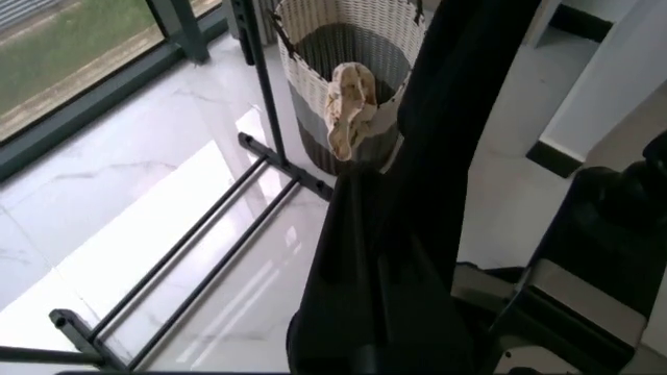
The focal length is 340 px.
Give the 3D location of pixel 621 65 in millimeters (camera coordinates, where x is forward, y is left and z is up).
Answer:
(805, -702, 297)

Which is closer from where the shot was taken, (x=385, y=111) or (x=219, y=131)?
(x=385, y=111)

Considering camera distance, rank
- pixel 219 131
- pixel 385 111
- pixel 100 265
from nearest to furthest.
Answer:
1. pixel 385 111
2. pixel 100 265
3. pixel 219 131

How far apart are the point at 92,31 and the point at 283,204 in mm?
887

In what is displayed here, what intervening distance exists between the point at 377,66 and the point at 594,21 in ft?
3.403

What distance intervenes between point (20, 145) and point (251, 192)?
30.61 inches

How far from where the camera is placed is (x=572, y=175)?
109.4 cm

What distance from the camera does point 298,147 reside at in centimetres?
117.7

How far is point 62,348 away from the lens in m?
0.853

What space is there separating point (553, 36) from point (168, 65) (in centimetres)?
162.8

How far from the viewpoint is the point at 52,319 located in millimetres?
854

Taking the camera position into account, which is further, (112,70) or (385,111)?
(112,70)

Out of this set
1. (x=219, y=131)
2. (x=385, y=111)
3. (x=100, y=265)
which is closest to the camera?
(x=385, y=111)

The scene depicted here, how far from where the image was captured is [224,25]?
4.817 ft

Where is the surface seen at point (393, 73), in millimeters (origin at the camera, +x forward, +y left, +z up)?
(1009, -191, 343)

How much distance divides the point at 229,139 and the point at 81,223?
1.702ft

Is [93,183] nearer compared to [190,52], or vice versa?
[93,183]

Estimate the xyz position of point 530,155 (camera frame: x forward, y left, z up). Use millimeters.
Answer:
(1130, -676, 111)

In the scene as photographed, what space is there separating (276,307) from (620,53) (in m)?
1.048

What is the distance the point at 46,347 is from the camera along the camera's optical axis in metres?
0.853

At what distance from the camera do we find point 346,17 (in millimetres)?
1026

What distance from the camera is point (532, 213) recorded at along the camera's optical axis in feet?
3.435

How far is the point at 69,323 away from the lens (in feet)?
2.785
